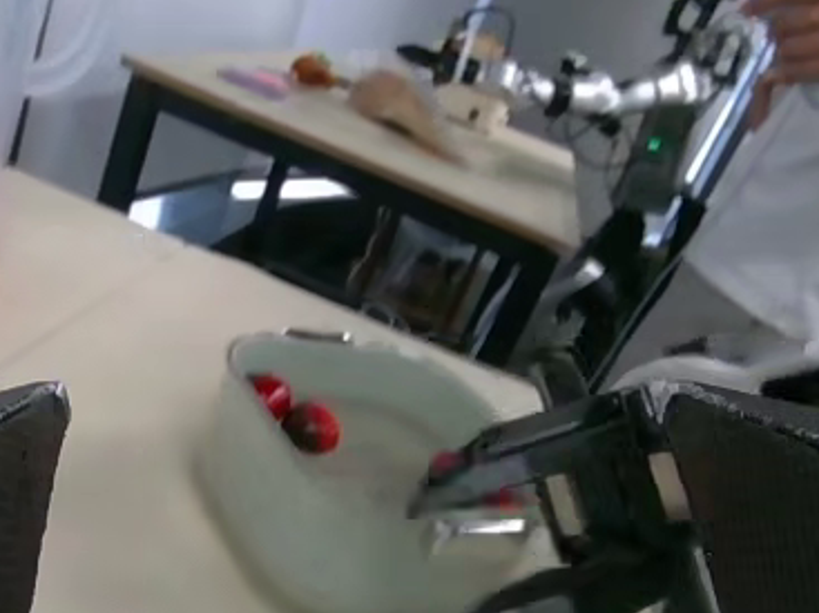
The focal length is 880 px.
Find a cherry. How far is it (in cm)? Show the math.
Pixel: (313, 429)
Opposite edges: (294, 408), (335, 449)
Apparent span = sqrt((335 - 294)^2 + (449 - 408)^2) = 58 px
Real span ≈ 2.9 cm
Distance = focal length * real span / apparent span = 880 * 2.9 / 58 = 44.0 cm
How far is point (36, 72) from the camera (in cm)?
56.4
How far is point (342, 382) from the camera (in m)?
0.514
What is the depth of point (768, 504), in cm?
8.0
